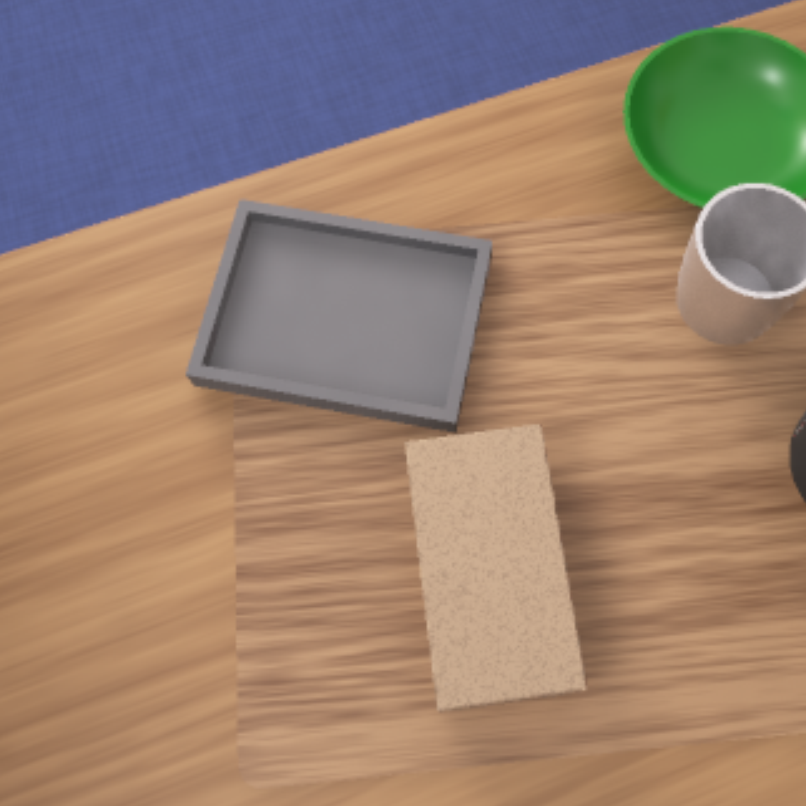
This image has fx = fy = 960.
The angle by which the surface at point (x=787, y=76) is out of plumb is 44 deg.
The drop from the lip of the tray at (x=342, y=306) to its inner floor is 0.9 centimetres.
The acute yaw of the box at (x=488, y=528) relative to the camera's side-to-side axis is 83 deg.
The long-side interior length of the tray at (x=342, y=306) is 11.9 centimetres.
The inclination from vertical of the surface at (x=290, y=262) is 90 deg.
